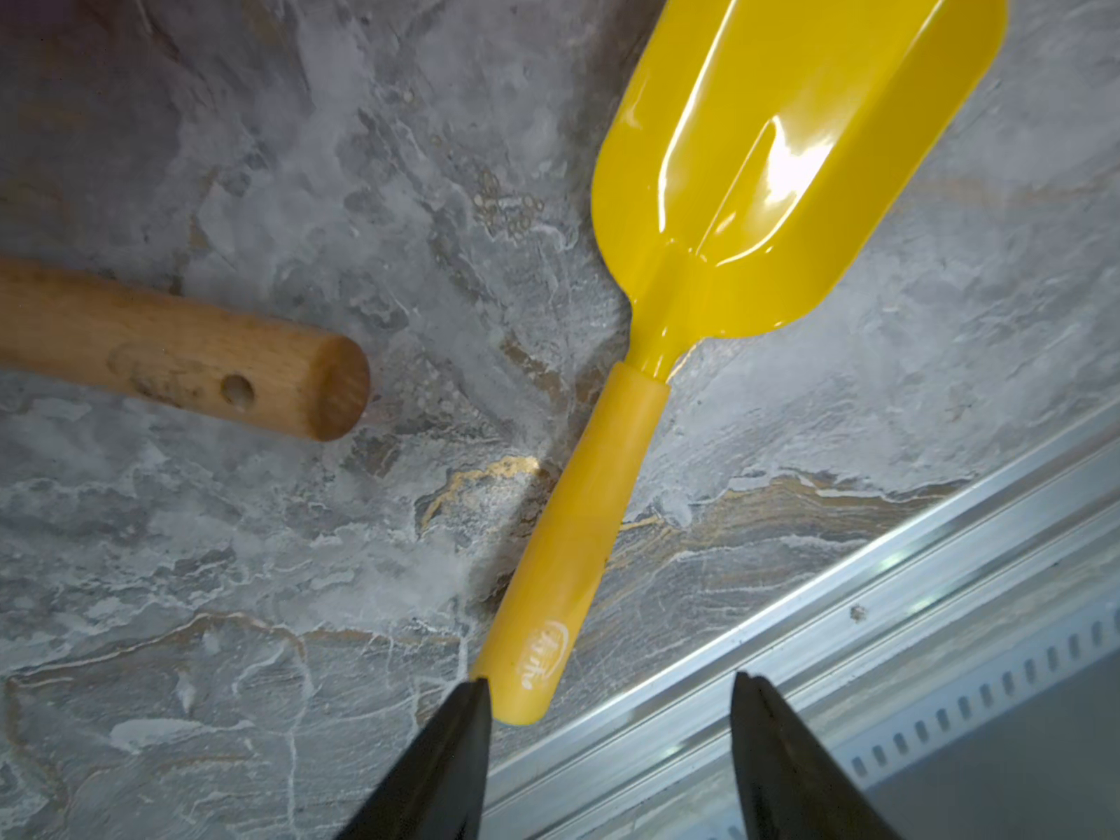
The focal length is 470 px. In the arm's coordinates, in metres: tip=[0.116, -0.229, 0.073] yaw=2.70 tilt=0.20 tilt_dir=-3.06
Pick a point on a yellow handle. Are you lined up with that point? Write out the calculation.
Yellow handle: at (532, 637)
Going straight down, the gripper lands at: (586, 566)
Offset right in the image ≈ -0.016 m
Offset up in the image ≈ -0.017 m
Image right, in the arm's axes = (cos(yaw), sin(yaw)) = (cos(2.70), sin(2.70)) = (-0.904, 0.427)
Image up, in the arm's axes = (-sin(yaw), cos(yaw)) = (-0.427, -0.904)
Move = offset right * image right + offset up * image up = -0.016 * (-0.904, 0.427) + (-0.017) * (-0.427, -0.904) = (0.022, 0.009) m
New position = tip + move = (0.116, -0.229) + (0.022, 0.009) = (0.138, -0.220) m
Length of the move = sqrt(0.022^2 + 0.009^2) = 0.024 m
Lined up (within 0.02 m)? 0.024 >= 0.02, so no
